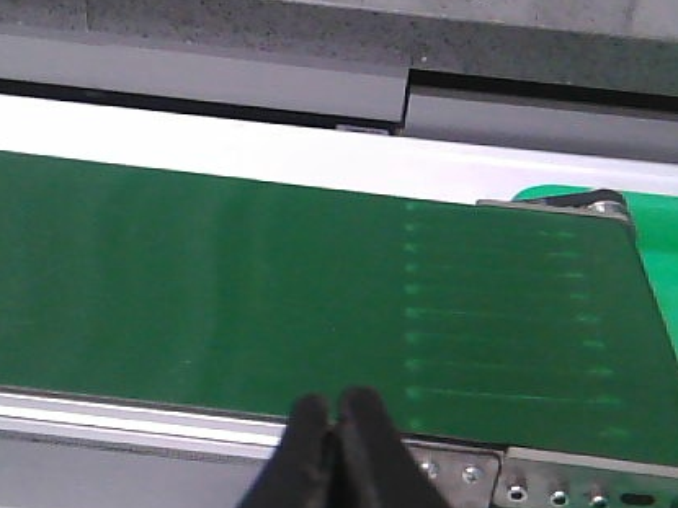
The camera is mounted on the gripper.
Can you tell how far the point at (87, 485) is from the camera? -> Approx. 13.2 inches
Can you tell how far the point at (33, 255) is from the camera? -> Approx. 13.7 inches
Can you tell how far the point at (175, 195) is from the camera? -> Approx. 15.3 inches
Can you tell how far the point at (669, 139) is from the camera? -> Approx. 23.2 inches
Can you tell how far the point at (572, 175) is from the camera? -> Approx. 22.5 inches
